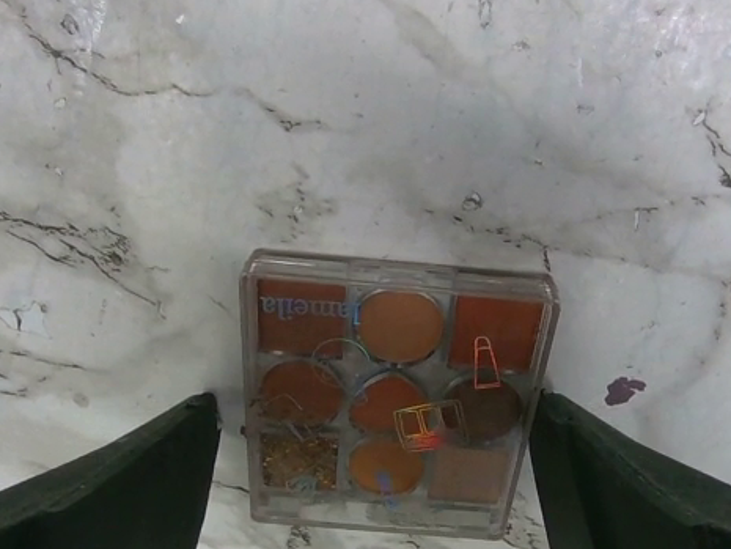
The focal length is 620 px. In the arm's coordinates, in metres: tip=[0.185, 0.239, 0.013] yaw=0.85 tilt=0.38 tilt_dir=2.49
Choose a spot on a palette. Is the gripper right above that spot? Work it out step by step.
Palette: at (393, 372)
Going straight down, the gripper lands at: (376, 409)
Offset right in the image ≈ 0.004 m
Offset up in the image ≈ 0.013 m
Image right, in the arm's axes = (cos(yaw), sin(yaw)) = (cos(0.85), sin(0.85)) = (0.660, 0.751)
Image up, in the arm's axes = (-sin(yaw), cos(yaw)) = (-0.751, 0.660)
Move = offset right × image right + offset up × image up = 0.004 × (0.660, 0.751) + 0.013 × (-0.751, 0.660) = (-0.007, 0.012) m
Target = tip + move = (0.185, 0.239) + (-0.007, 0.012) = (0.178, 0.251) m
Length of the move = √((-0.007)² + 0.012²) = 0.014 m
Lined up (within 0.02 m)? 0.014 < 0.02, so yes
